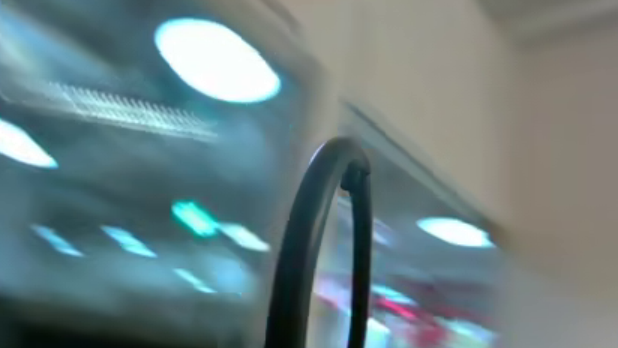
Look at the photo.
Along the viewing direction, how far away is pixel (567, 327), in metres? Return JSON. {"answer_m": 1.26}
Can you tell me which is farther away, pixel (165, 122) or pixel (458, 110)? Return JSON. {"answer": "pixel (458, 110)"}
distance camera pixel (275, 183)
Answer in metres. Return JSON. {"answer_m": 0.80}
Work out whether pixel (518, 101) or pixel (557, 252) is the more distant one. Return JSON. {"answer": "pixel (518, 101)"}
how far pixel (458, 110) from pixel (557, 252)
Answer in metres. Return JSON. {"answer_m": 0.49}
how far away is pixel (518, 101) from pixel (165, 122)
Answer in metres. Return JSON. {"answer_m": 1.22}
